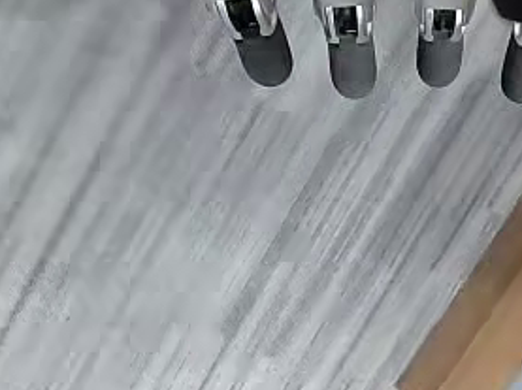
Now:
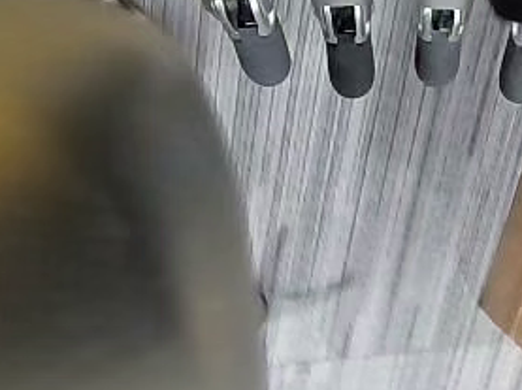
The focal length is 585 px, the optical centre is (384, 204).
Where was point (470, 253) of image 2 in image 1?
[404, 343]
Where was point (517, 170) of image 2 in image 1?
[456, 287]
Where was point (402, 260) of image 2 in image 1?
[357, 340]
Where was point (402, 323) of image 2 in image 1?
out of view
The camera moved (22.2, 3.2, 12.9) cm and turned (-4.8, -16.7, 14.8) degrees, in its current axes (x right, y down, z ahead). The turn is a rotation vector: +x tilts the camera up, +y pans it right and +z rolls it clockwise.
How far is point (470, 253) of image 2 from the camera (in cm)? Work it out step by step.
Match in image 1: (404, 343)
Lens distortion: small
With the camera's turn undone = (404, 343) rotated by (4.8, 16.7, -14.8) degrees = (609, 267)
Shift in x = 609 − 470 = 139 px
Pixels from centre = 609 − 384 = 225 px
Depth = (focal length × move right − pixels from centre × move ahead) ÷ shift = (585 × 22.2 − 225 × 12.9) ÷ 139 = (12987 − 2902.5) ÷ 139 = 10084.5 ÷ 139 = 72.6 cm
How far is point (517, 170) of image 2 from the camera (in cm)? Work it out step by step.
Match in image 1: (456, 287)
Lens distortion: small
With the camera's turn undone = (456, 287) rotated by (4.8, 16.7, -14.8) degrees = (653, 197)
Shift in x = 653 − 517 = 136 px
Pixels from centre = 653 − 384 = 269 px
Depth = (focal length × move right − pixels from centre × move ahead) ÷ shift = (585 × 22.2 − 269 × 12.9) ÷ 136 = (12987 − 3470.1) ÷ 136 = 9516.9 ÷ 136 = 70.0 cm
